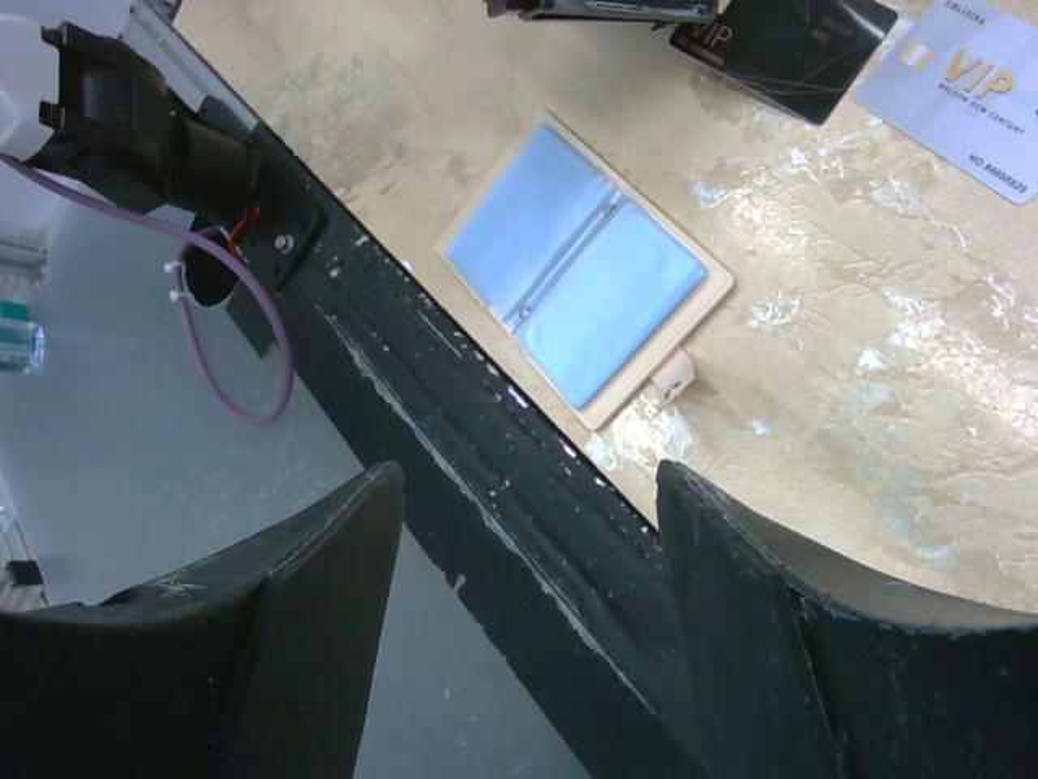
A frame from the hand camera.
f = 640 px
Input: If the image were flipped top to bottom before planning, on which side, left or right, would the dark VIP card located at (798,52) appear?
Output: right
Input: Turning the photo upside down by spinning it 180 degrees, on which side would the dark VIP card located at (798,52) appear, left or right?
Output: left
